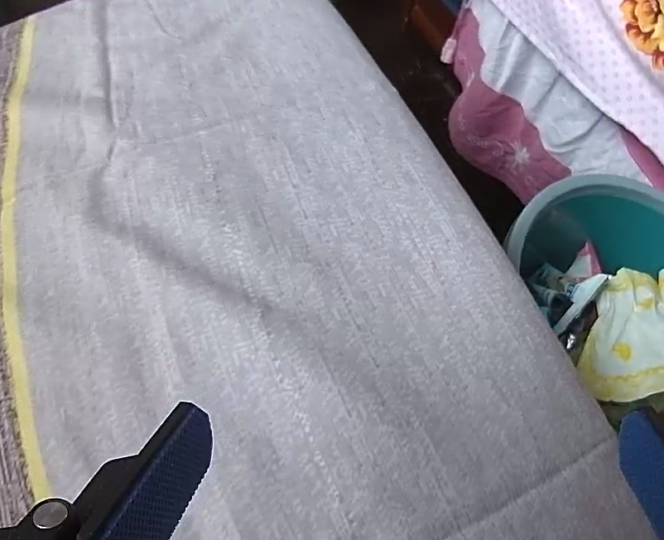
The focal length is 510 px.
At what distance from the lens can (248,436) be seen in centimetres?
20.7

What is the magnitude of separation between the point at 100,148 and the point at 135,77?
6.8 centimetres

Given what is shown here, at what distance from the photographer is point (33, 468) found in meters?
0.192

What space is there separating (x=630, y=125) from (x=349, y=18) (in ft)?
3.092

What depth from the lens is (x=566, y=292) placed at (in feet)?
1.163

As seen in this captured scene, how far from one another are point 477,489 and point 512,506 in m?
0.018

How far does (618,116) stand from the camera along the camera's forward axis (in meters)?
0.421

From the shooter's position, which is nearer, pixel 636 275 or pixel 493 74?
pixel 636 275

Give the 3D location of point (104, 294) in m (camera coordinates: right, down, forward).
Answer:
(-0.114, 0.012, 0.236)

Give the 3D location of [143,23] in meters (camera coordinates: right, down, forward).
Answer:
(-0.155, -0.191, 0.350)

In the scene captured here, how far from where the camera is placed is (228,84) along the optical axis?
318 mm

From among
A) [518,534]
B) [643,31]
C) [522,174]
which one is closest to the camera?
[518,534]

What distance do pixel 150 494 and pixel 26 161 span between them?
27.3cm

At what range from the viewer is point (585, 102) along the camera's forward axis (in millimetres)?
488

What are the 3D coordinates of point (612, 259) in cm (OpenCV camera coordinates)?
(26.4, -1.0, 43.1)

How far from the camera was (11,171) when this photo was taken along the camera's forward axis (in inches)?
10.70

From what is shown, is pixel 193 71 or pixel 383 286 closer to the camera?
pixel 383 286

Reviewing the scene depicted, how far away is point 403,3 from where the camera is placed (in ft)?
3.014

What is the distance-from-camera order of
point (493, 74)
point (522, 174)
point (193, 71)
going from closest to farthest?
point (193, 71) < point (493, 74) < point (522, 174)

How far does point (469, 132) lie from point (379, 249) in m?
0.493

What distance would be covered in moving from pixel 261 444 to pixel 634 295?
11.33 inches

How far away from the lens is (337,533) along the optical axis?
0.614 feet

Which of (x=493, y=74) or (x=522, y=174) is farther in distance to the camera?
(x=522, y=174)
